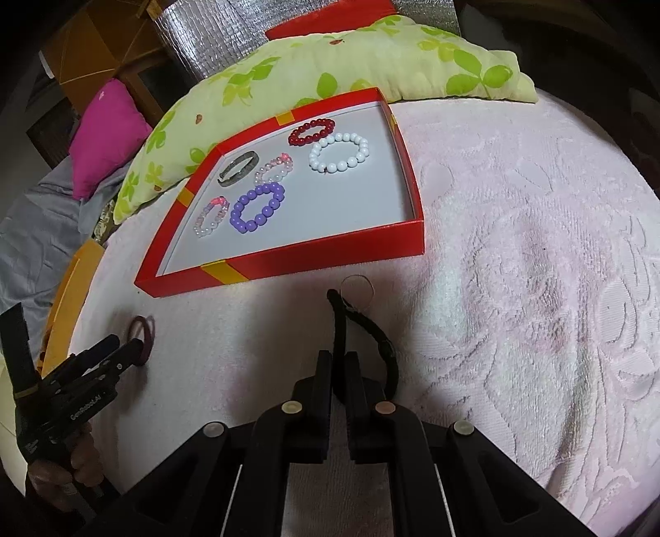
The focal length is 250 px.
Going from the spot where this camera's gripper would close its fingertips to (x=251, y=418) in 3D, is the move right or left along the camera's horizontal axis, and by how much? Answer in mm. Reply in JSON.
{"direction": "left", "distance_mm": 50}

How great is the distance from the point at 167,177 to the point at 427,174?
0.46 m

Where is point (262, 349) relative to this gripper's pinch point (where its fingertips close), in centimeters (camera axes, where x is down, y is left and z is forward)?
(0.0, 4.6, 2.3)

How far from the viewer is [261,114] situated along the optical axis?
0.979ft

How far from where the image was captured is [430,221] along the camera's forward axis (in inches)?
6.34

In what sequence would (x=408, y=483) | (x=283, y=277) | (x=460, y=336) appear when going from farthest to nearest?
1. (x=283, y=277)
2. (x=460, y=336)
3. (x=408, y=483)

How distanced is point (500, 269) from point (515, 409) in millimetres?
82

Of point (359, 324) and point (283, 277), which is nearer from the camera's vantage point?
point (359, 324)

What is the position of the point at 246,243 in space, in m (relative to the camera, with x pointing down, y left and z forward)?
(-0.041, 0.074, 0.205)

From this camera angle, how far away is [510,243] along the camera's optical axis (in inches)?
5.38

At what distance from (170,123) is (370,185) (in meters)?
0.44

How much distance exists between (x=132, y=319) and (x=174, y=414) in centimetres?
15.4

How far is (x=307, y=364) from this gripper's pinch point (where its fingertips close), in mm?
19

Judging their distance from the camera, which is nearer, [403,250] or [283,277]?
[403,250]

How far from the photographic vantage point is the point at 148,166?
0.36m

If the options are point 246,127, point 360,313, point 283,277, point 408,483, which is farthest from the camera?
point 246,127

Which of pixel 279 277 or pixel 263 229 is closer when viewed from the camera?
pixel 279 277

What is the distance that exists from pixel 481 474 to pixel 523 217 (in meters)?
0.17

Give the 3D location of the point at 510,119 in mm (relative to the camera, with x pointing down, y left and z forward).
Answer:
(-214, -219, 203)

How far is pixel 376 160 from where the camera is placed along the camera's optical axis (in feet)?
0.68

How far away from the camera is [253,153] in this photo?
29.1cm

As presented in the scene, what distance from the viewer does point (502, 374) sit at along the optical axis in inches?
4.04

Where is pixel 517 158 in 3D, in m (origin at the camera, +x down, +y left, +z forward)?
(-0.127, -0.175, 0.170)

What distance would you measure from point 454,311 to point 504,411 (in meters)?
0.06

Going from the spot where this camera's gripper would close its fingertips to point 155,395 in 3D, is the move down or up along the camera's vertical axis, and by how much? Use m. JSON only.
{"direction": "down", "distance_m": 0.053}

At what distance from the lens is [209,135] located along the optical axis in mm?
320

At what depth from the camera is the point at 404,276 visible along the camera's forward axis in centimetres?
14.6
